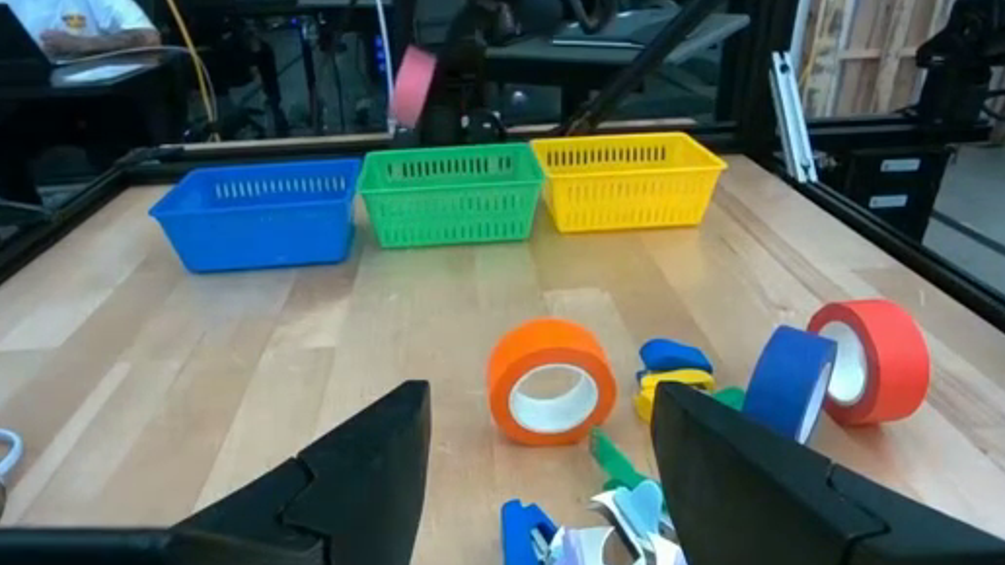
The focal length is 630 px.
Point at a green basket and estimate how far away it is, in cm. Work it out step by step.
Pixel: (446, 195)
Edges: (365, 200), (538, 191)
Span in pixels = sqrt((538 - 365)**2 + (200 - 191)**2) = 173 px
Physical span ~ 13.7 cm
Depth = focal length * physical span / span in pixels = 630 * 13.7 / 173 = 49.9 cm
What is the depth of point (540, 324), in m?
0.302
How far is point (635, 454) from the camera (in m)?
0.309
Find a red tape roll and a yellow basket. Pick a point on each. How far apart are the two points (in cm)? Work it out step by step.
Red tape roll: at (879, 380), depth ~ 29.2 cm
Yellow basket: at (633, 182), depth ~ 51.7 cm
Offset in the image plane ~ 14.7 cm
Depth offset = 51.7 - 29.2 = 22.5 cm
Total distance = sqrt(offset in the image plane**2 + depth offset**2) = sqrt(14.7**2 + 22.5**2) = 26.9 cm
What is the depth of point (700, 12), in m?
0.657
